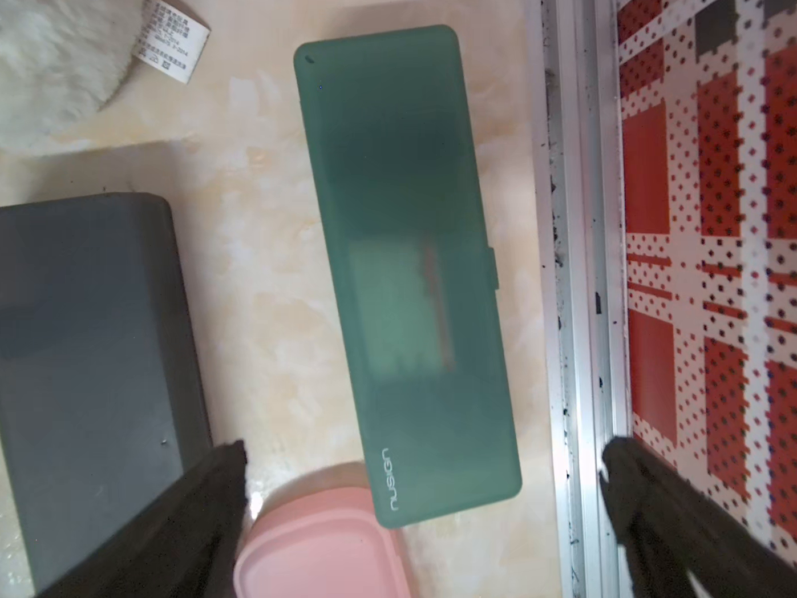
Check whether the binned green case near x=381, y=85 measures more than 4.4cm from side to side. Reply YES or NO.
YES
Depth estimate for the binned green case near x=381, y=85, please. No need to be exact.
about 16cm
Next: overall length of the binned green case near x=381, y=85. No need to be exact.
about 20cm
